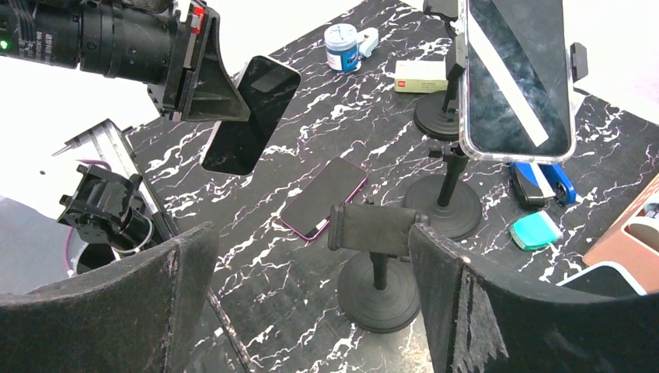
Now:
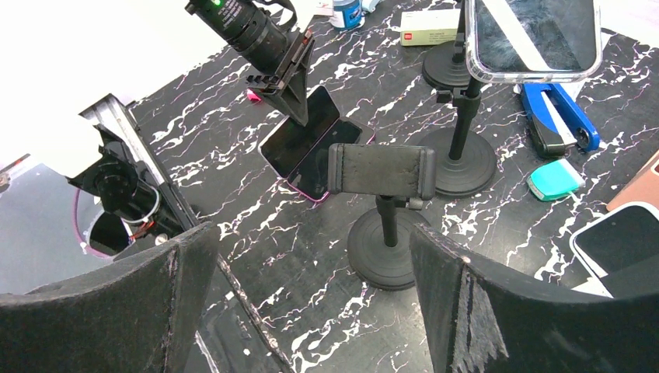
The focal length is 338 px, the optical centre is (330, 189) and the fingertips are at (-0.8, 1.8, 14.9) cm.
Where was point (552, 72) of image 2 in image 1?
[533, 155]
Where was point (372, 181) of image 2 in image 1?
[369, 239]
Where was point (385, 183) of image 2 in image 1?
[380, 242]
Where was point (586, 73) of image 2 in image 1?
[562, 158]
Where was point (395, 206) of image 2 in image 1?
[388, 256]
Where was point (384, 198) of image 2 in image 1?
[378, 253]
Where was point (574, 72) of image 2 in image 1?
[552, 156]
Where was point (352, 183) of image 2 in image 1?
[350, 240]
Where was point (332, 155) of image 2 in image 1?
[334, 214]
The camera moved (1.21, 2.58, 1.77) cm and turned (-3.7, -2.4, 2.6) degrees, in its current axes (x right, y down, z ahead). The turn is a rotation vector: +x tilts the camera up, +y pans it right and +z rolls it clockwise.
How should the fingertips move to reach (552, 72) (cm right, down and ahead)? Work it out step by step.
Match in image 1: (533, 155)
Lens distortion: small
Corrected for the turn = (533, 155) rotated by (3.7, 2.4, -2.6) degrees = (553, 122)
Shift in y = 122 - 72 = 50 px
Pixels from centre = 122 - 189 = -67 px
Depth = (focal length · move down - pixels from centre · move ahead) / shift = (338 · 2.58 - (-67) · 1.77) / 50 = (872.04 - (-118.59)) / 50 = 990.63 / 50 = 19.8 cm
Right of the camera ≈ 13.2 cm
Down from the camera ≈ -7.0 cm
From the fingertips = (right, down, depth) - fingertips = (13.2, -7.0, 19.8) - (-0.8, 1.8, 14.9) = (14.0, -8.8, 4.9) cm
Between the fingers? no
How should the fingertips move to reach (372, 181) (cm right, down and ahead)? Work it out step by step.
Match in image 1: (369, 239)
Lens distortion: small
Corrected for the turn = (369, 239) rotated by (3.7, 2.4, -2.6) degrees = (385, 215)
Shift in y = 215 - 181 = 34 px
Pixels from centre = 215 - 189 = 26 px
Depth = (focal length · move down - pixels from centre · move ahead) / shift = (338 · 2.58 - 26 · 1.77) / 34 = (872.04 - 46.02) / 34 = 826.02 / 34 = 24.3 cm
Right of the camera = (x - centre x) · depth / focal length = (372 - 330) · 24.3 / 338 = 3.0 cm
Down from the camera = (y - centre y) · depth / focal length = (181 - 189) · 24.3 / 338 = -0.6 cm
From the fingertips = (right, down, depth) - fingertips = (3.0, -0.6, 24.3) - (-0.8, 1.8, 14.9) = (3.8, -2.4, 9.4) cm
Between the fingers? no
